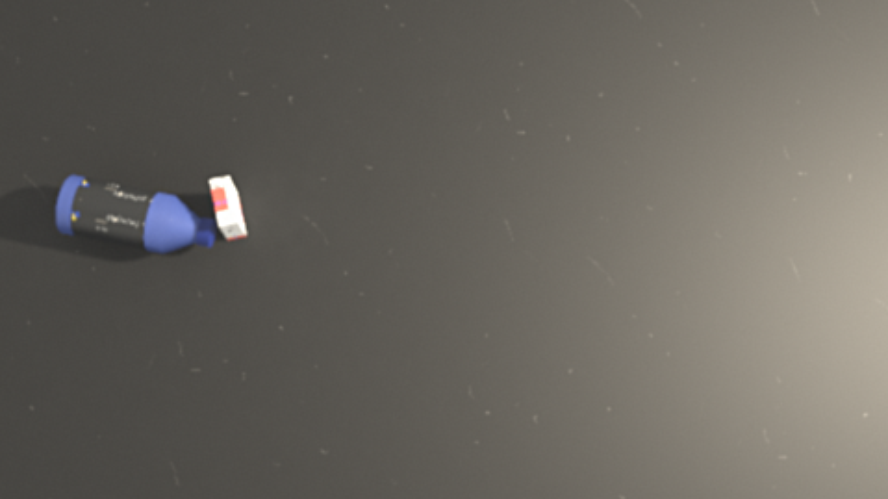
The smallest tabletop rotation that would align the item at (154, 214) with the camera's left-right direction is 11°.
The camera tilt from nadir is 13°.
